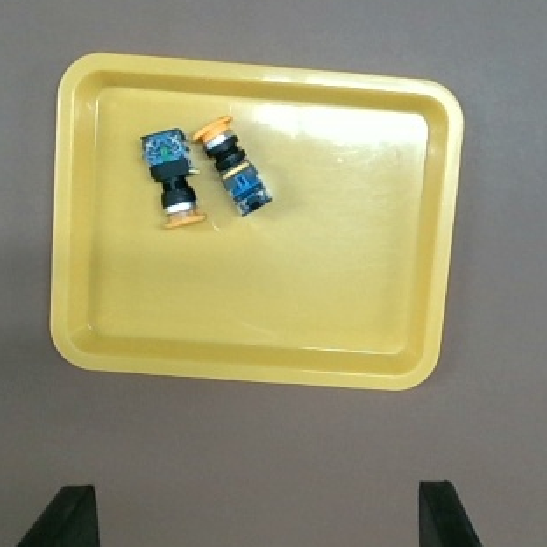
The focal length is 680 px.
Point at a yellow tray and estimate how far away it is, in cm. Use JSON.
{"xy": [319, 290], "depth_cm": 60.1}
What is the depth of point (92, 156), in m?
0.578
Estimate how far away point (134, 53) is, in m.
0.571
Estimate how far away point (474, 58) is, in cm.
57.7
